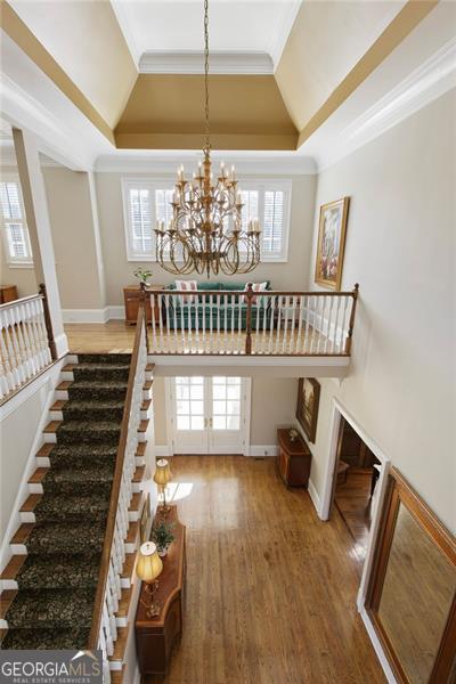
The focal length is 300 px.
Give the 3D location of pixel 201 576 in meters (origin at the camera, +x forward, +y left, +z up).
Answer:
(3.88, 0.35, -3.02)

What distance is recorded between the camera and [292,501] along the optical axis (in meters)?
5.16

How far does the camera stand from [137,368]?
3.30 meters

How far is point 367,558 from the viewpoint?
333cm

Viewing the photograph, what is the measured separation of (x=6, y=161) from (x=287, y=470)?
23.4 ft

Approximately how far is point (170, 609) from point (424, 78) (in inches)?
199

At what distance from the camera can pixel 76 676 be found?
2.02 m

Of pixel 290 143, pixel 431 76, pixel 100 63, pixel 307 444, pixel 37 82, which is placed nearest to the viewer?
pixel 431 76

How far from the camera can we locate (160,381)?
232 inches

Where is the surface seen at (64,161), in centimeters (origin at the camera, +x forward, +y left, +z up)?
(425, 231, 255)

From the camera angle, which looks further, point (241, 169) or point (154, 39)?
point (241, 169)

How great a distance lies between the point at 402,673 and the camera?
2721 millimetres

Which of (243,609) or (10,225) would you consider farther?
(10,225)

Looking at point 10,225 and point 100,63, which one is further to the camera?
point 10,225

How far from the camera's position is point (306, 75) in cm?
342

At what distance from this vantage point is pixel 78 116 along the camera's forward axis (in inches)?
137

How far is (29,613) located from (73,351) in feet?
8.83

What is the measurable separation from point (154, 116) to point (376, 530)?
6.05 metres

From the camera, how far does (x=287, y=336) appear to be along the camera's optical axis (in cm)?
468

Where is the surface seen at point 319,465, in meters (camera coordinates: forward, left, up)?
(4.91, -1.50, -2.02)

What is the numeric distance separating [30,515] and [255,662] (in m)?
2.69

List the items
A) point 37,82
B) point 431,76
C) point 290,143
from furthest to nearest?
point 290,143 → point 37,82 → point 431,76

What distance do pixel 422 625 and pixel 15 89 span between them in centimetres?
585
